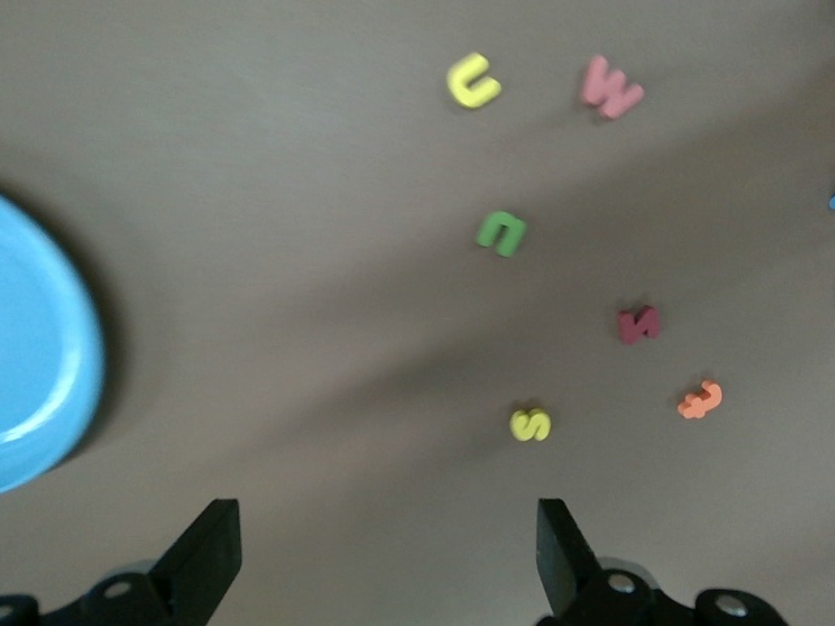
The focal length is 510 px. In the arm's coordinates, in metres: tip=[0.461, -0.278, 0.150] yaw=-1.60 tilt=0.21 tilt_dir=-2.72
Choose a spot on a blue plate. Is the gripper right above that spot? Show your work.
Blue plate: pixel (50, 331)
Spot straight below the gripper: (380, 346)
Error right in the picture ≈ -0.189 m
Error up in the picture ≈ 0.023 m
Picture right, in the arm's axes = (cos(yaw), sin(yaw)) = (cos(-1.60), sin(-1.60)) = (-0.029, -1.000)
Picture up, in the arm's axes = (-sin(yaw), cos(yaw)) = (1.000, -0.029)
Move = error right · picture right + error up · picture up = -0.189 · (-0.029, -1.000) + 0.023 · (1.000, -0.029) = (0.028, 0.188) m
Target = tip + move = (0.461, -0.278) + (0.028, 0.188) = (0.489, -0.090) m
Distance to move = √(0.028² + 0.188²) = 0.190 m
Lined up (within 0.02 m)? 0.190 ≥ 0.02, so no
